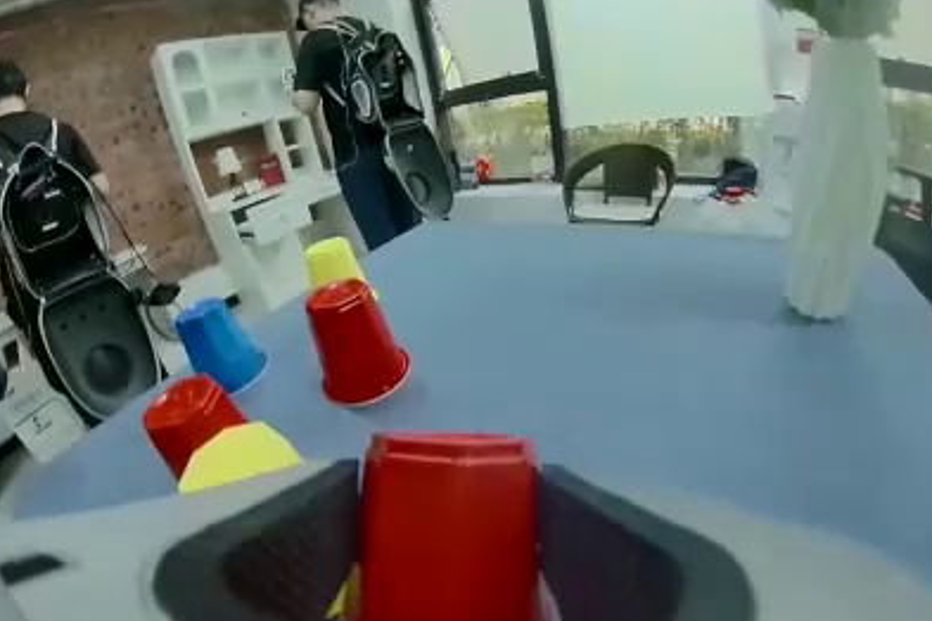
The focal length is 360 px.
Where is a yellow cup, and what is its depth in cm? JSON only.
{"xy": [250, 449], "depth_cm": 12.9}
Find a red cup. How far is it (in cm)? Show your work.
Position in the image: (361, 356)
Endpoints: (319, 349), (389, 334)
Size in the image = √((389 - 319)² + (349 - 334)²) = 72 px
Physical size ≈ 5.2 cm
Distance from the camera = focal length · physical size / size in the image = 360 · 5.2 / 72 = 26.0 cm
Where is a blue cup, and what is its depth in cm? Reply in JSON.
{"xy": [219, 349], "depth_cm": 28.9}
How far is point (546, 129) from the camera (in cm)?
222.2
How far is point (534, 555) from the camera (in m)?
0.085
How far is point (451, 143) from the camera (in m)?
2.671
